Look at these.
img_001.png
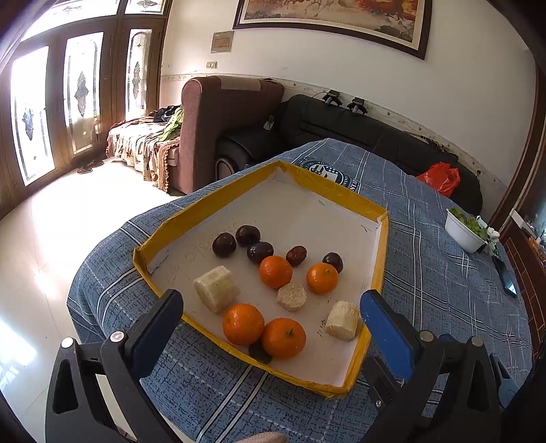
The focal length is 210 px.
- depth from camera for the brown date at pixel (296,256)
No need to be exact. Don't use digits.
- nine inches
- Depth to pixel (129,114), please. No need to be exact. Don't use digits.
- eighty-two inches
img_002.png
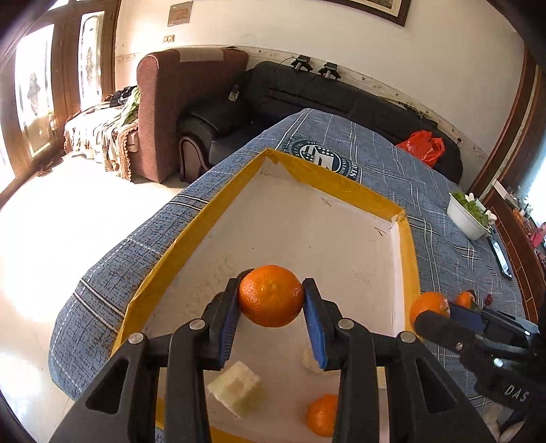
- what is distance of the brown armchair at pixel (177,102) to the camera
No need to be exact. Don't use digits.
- thirty-nine inches
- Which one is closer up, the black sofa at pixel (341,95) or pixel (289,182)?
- pixel (289,182)
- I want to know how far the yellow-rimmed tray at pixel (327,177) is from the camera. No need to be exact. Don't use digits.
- eleven inches
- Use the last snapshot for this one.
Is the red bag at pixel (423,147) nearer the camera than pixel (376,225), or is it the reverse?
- pixel (376,225)
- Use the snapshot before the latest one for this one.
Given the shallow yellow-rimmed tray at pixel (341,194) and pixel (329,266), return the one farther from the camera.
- the shallow yellow-rimmed tray at pixel (341,194)
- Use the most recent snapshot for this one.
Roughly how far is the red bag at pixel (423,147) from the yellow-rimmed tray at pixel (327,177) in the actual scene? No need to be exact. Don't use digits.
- forty inches
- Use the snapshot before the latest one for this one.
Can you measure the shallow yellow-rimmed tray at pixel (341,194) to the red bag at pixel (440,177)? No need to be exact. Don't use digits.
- forty inches
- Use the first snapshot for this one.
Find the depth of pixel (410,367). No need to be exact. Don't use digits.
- two inches
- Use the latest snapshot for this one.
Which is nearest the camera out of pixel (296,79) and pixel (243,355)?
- pixel (243,355)
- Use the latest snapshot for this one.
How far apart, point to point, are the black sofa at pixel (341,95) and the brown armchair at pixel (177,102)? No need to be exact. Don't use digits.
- forty-two inches
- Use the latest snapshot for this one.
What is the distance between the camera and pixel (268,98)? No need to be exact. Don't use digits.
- fifty-one inches
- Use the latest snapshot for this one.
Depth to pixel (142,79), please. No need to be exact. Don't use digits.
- thirty inches
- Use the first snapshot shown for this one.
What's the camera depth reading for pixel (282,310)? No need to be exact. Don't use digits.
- eight inches
